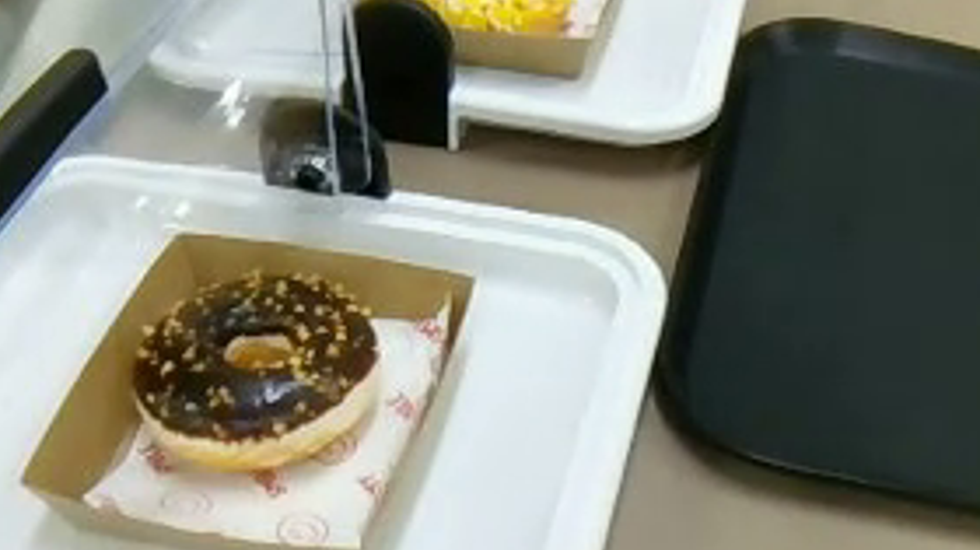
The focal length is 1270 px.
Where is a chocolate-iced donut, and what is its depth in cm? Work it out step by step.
Pixel: (260, 369)
Edges: (134, 373), (376, 373)
Apparent size = 376 - 134 = 242 px
Physical size ≈ 9.1 cm
Distance from the camera = focal length · physical size / apparent size = 1270 · 9.1 / 242 = 47.8 cm
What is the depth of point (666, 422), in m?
0.490
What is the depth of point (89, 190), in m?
0.558
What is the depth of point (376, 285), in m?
0.509
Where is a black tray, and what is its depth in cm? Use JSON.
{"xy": [960, 278], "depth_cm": 55.2}
